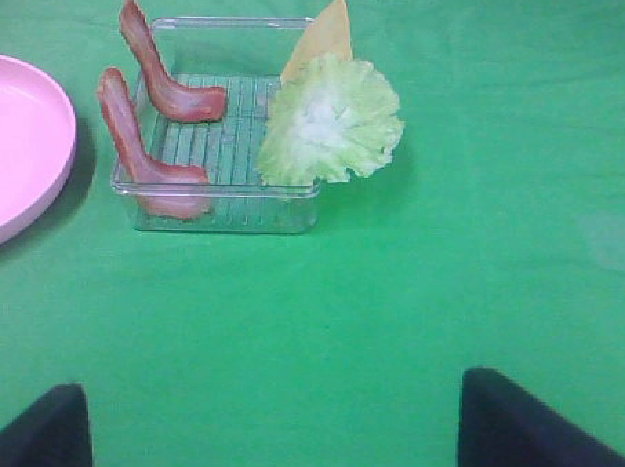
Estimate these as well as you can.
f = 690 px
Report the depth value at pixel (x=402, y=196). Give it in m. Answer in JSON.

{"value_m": 0.486}

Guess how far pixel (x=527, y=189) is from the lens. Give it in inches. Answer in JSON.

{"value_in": 19.5}

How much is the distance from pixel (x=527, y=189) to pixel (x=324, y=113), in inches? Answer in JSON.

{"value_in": 6.1}

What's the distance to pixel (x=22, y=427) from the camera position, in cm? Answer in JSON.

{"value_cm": 9.5}

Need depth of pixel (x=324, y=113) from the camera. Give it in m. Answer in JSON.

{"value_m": 0.452}

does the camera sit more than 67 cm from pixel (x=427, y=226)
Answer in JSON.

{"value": false}

